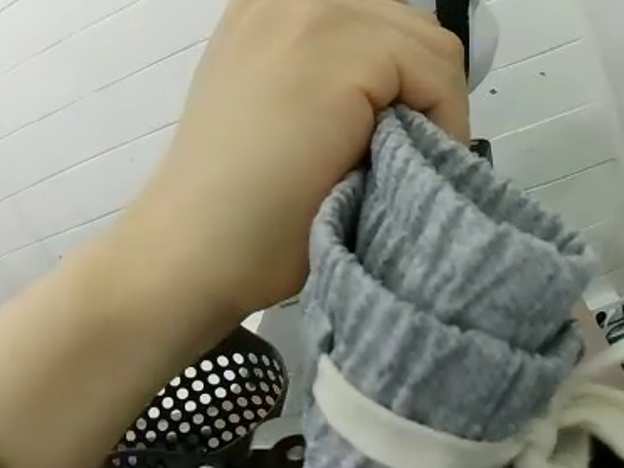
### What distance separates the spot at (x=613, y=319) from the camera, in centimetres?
178.4

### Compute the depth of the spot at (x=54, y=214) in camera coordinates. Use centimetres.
192.6

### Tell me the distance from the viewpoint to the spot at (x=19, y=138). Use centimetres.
184.2

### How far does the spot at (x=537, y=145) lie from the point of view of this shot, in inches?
65.0

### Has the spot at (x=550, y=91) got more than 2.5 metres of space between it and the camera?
No.

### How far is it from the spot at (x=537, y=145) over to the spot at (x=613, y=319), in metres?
0.635

